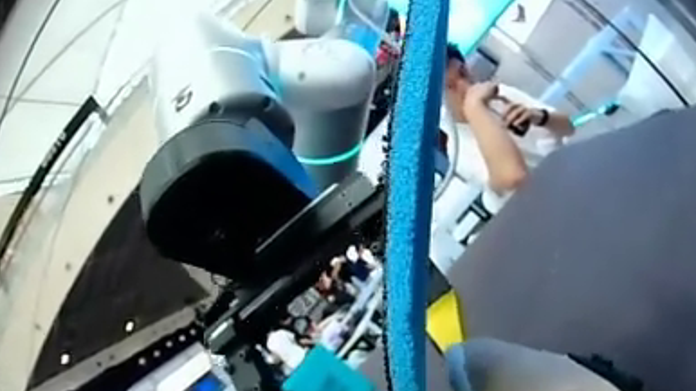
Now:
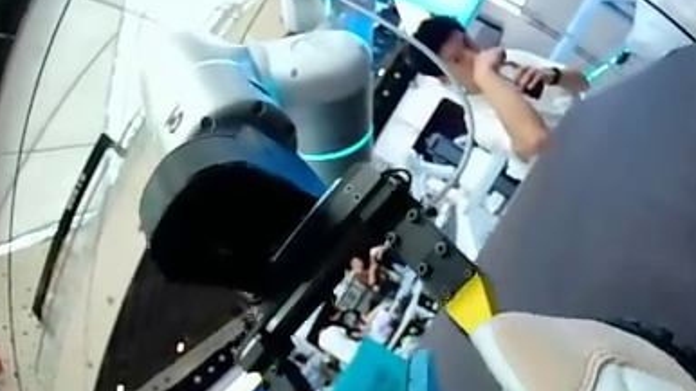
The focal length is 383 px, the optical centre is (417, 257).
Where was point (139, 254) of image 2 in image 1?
[104, 226]
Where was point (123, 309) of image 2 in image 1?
[79, 278]
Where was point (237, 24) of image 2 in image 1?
[242, 12]
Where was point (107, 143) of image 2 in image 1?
[93, 107]
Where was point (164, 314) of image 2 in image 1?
[119, 290]
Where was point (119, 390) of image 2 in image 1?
[64, 359]
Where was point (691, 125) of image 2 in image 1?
[670, 183]
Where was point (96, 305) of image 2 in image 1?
[53, 269]
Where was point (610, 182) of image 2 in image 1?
[583, 227]
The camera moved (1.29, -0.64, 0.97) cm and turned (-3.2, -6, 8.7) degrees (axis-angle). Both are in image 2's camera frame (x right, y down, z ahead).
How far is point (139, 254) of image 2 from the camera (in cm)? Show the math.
In image 1: (104, 226)
Lens distortion: too large to triangulate
Depth ≈ 497.2 cm
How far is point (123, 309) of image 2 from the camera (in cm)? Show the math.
In image 1: (79, 278)
Lens distortion: too large to triangulate
Depth ≈ 483.9 cm
